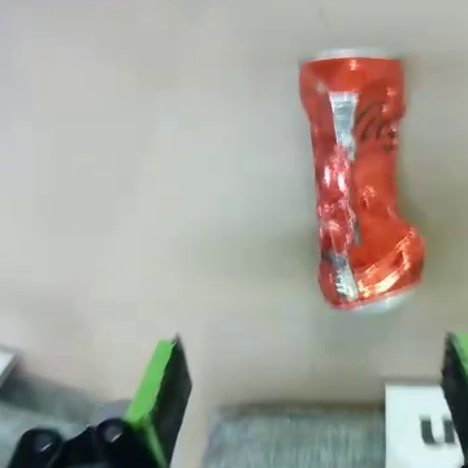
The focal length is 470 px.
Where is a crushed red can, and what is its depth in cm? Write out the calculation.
Position in the image: (358, 177)
Opposite edges: (351, 56), (375, 300)
Size in pixels = √((375 - 351)² + (300 - 56)²) = 245 px
Actual size ≈ 11.7 cm
Depth = focal length × actual size / size in pixels = 470 × 11.7 / 245 = 22.4 cm
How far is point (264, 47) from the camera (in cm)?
25.6
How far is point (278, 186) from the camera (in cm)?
27.0
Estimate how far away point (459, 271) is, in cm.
26.7
